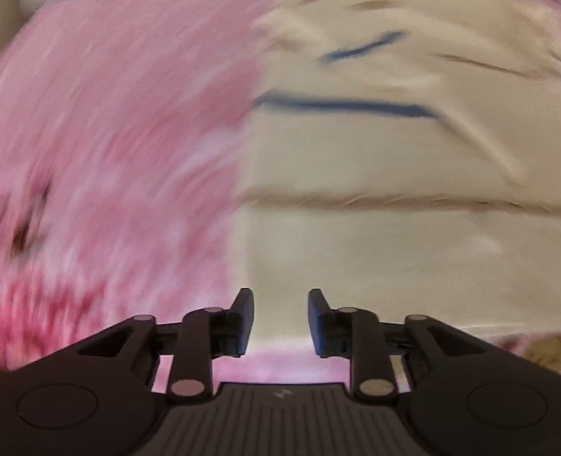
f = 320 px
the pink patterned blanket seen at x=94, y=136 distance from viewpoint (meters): 0.353
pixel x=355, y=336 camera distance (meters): 0.086
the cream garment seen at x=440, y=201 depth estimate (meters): 0.260
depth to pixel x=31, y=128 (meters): 0.390
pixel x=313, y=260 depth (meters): 0.251
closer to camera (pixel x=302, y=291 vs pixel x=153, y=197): pixel x=302, y=291
